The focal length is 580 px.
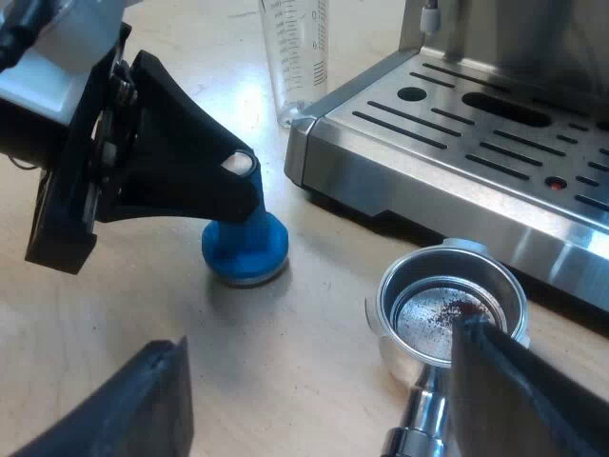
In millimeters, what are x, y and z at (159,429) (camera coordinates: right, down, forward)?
(-26, 32, 98)

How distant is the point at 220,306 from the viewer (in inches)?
12.82

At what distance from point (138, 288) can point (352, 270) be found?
4.92 inches

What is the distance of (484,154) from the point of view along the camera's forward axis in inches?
12.67

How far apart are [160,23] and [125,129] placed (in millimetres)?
403

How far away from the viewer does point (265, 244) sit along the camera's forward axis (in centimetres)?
32.8

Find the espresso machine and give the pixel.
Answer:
(476,143)

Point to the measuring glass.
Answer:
(297, 57)

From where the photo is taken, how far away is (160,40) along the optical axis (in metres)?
0.593

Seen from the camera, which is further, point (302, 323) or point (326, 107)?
point (326, 107)

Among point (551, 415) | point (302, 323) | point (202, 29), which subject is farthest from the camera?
point (202, 29)

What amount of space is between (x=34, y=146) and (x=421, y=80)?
24.7 centimetres

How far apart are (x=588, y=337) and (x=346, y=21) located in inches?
16.71

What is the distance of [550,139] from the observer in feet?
1.083

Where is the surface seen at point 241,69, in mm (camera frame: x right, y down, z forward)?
(-66, -157, 538)

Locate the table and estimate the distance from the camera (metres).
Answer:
(314,381), 0.287 metres

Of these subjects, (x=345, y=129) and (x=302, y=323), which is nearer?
(x=302, y=323)

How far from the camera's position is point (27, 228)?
384 millimetres

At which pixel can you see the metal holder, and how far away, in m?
(452, 305), 0.255 m

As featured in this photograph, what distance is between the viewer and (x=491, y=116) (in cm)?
35.1

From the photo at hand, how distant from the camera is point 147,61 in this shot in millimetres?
277
